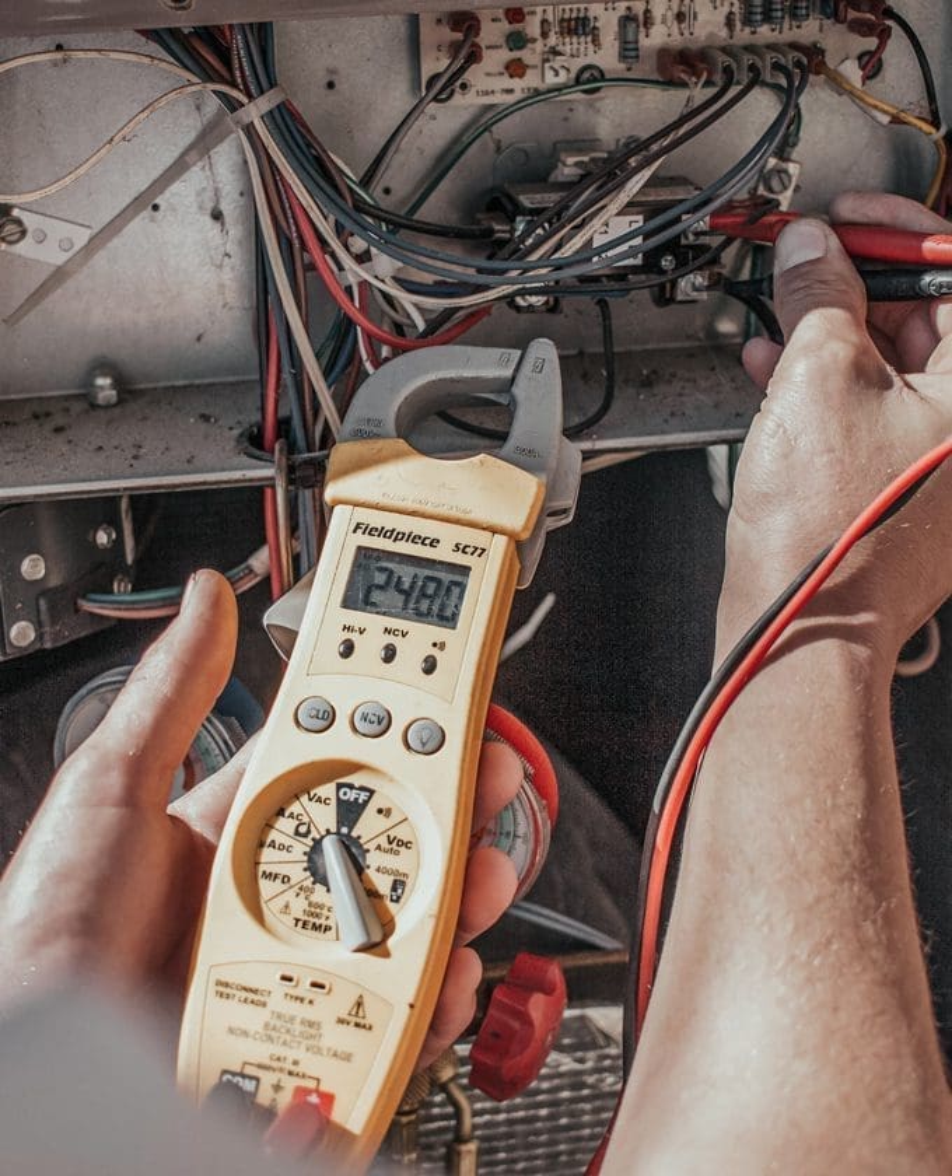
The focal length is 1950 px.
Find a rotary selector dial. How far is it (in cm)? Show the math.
Pixel: (325, 867)
Endpoints: (265, 919), (402, 811)
Size in the image = sqrt((402 - 265)^2 + (919 - 811)^2) = 174 px
Real size ≈ 5.1 cm
Distance from the camera = focal length * real size / size in the image = 1950 * 5.1 / 174 = 57.2 cm
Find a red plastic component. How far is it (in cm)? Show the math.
Pixel: (518, 1028)
Endpoints: (490, 1096), (546, 959)
Size in the image = sqrt((546 - 490)^2 + (1096 - 959)^2) = 148 px
Real size ≈ 4.9 cm
Distance from the camera = focal length * real size / size in the image = 1950 * 4.9 / 148 = 64.6 cm
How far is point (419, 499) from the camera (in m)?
0.606
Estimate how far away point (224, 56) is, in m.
0.630
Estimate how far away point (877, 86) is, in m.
0.701
